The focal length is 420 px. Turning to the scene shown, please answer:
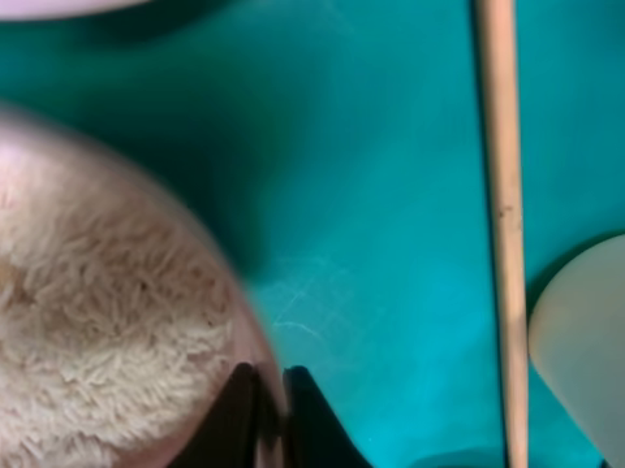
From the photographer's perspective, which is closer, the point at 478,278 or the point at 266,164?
the point at 266,164

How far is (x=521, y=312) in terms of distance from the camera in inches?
5.18

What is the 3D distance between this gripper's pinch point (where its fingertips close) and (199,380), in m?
0.027

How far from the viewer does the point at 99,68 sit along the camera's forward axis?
88 mm

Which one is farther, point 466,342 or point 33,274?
point 466,342

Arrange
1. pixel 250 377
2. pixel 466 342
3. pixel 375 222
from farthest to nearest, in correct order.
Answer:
pixel 466 342
pixel 375 222
pixel 250 377

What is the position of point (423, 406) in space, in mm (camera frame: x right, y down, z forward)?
(36, 57, 143)

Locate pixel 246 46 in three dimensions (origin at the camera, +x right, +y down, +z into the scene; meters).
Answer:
(-0.015, -0.041, 0.091)

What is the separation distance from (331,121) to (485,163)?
42 millimetres

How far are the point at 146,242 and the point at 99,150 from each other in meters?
0.024

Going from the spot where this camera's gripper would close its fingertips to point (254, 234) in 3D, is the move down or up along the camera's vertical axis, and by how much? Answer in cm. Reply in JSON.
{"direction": "up", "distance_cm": 3.4}

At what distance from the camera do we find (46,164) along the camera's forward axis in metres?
0.091

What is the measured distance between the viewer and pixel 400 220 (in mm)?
114

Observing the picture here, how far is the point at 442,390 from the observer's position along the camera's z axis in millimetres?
142

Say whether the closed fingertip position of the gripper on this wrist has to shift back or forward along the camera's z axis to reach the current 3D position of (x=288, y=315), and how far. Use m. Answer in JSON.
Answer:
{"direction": "forward", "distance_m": 0.024}

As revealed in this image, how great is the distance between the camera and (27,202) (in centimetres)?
9.2

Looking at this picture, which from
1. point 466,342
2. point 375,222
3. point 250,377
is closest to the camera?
point 250,377

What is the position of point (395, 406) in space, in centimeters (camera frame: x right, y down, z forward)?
(2.7, 5.6, 14.1)

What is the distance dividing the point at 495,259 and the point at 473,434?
0.069 m

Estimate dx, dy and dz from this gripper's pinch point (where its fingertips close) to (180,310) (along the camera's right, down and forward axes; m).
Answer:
(-0.024, -0.015, 0.010)

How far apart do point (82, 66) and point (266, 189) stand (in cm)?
4.9

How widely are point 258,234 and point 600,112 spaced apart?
0.092 meters

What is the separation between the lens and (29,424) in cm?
10.5

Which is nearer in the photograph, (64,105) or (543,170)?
(64,105)

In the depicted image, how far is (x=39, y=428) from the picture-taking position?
0.106 meters

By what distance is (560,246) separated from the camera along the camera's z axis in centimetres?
12.7

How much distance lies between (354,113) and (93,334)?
0.278ft
